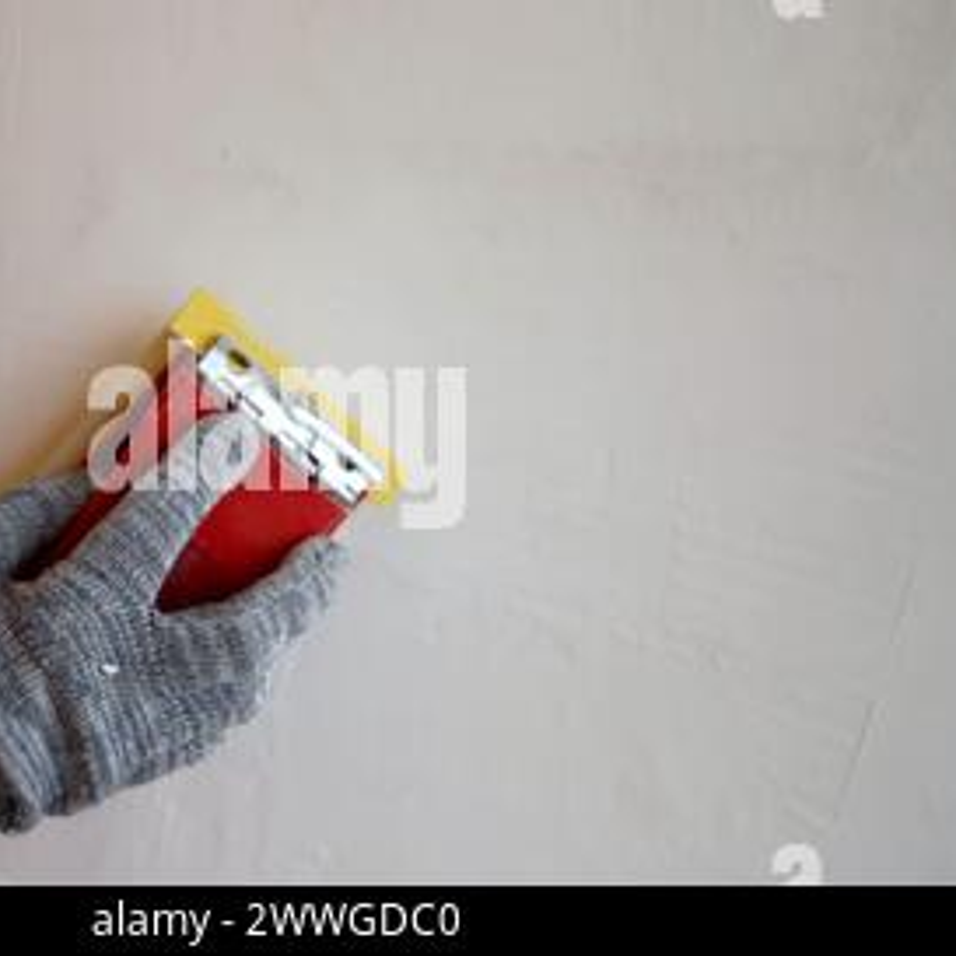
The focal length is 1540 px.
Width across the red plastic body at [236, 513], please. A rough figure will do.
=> ~7 cm
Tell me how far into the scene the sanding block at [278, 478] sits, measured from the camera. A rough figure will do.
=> ~56 cm
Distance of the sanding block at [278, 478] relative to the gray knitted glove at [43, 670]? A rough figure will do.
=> ~11 cm
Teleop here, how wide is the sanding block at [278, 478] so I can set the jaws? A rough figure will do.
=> ~10 cm
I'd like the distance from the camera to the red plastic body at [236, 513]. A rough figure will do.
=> ~56 cm
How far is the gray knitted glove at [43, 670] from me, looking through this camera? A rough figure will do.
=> ~51 cm
